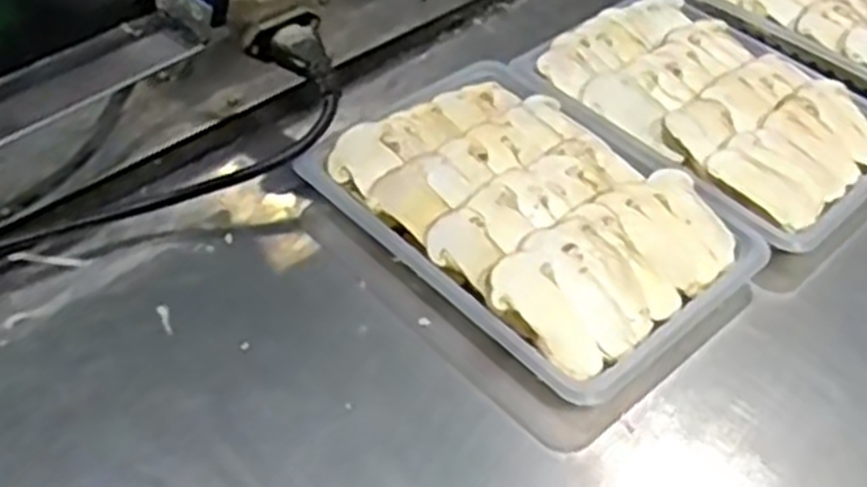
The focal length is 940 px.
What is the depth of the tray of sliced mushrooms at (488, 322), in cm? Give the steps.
Endpoints: (403, 98), (687, 335)
Physical span ~ 19.1 cm
Span in pixels = sqrt((687 - 403)**2 + (335 - 98)**2) = 370 px
Distance = focal length * physical span / span in pixels = 940 * 19.1 / 370 = 48.5 cm
